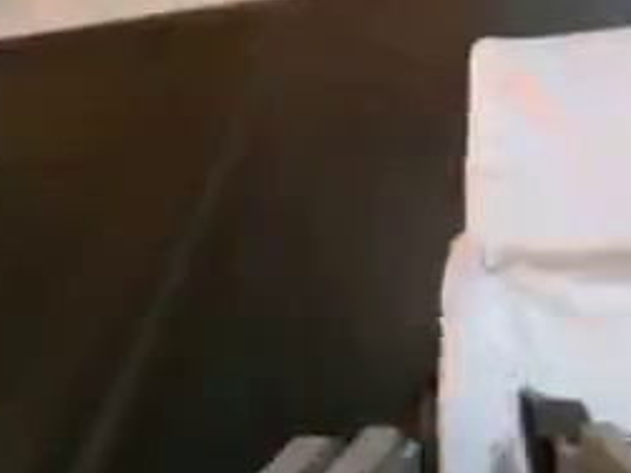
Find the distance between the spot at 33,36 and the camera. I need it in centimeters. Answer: 74.7 centimeters.
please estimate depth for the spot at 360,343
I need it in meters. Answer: 0.309 meters.
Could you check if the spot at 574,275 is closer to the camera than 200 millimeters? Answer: No.
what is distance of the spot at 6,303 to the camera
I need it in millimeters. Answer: 397 millimeters.
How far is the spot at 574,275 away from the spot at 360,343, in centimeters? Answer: 8.2 centimeters.
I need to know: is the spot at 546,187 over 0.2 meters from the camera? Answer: Yes.
